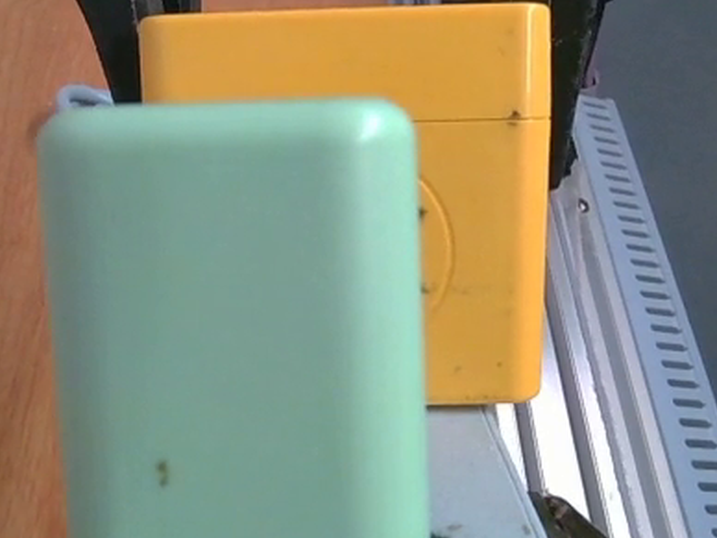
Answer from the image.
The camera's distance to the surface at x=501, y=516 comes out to 8.2 cm.
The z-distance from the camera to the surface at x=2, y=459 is 26.8 cm.
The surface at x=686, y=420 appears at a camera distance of 37.0 cm.
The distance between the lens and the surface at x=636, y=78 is 53.6 cm.
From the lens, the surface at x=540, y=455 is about 33.5 cm away.
